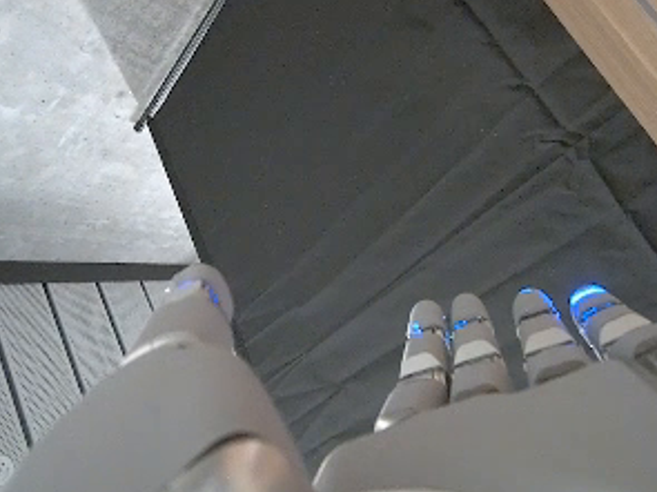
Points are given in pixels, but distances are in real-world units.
Work out how far the spot at (38, 332) is from the spot at (70, 58). A rough figure will do.
Just about 820 millimetres.
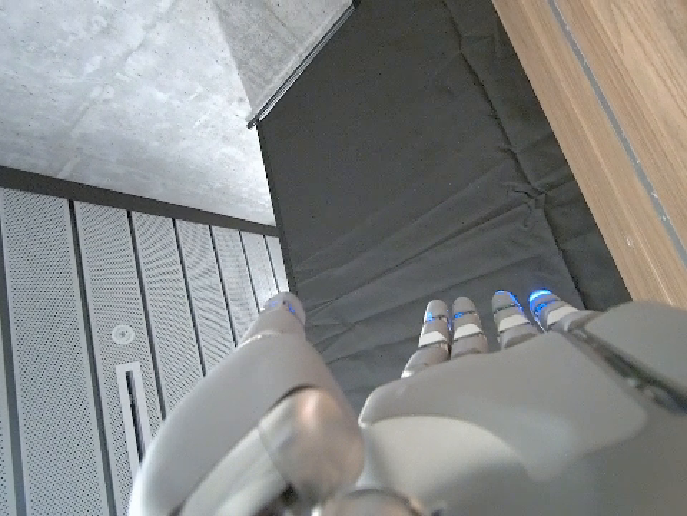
Work out how far the spot at (42, 327) is from the spot at (345, 131). A rough figure will do.
Just about 1153 millimetres.
